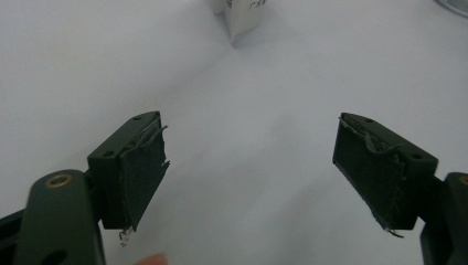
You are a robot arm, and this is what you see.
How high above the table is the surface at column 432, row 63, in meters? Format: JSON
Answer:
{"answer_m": 0.000}
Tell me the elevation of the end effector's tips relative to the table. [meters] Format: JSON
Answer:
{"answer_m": 0.031}
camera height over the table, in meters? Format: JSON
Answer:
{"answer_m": 0.122}
